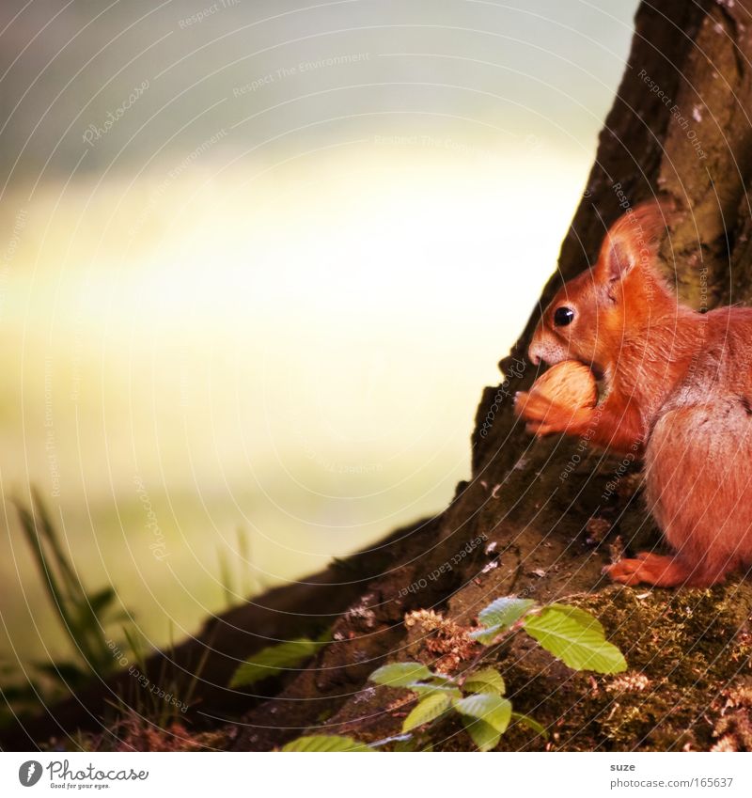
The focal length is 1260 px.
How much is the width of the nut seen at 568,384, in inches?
1.3

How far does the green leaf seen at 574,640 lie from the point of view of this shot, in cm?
59.4

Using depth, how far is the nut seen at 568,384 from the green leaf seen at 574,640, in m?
0.132

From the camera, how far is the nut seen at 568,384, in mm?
645

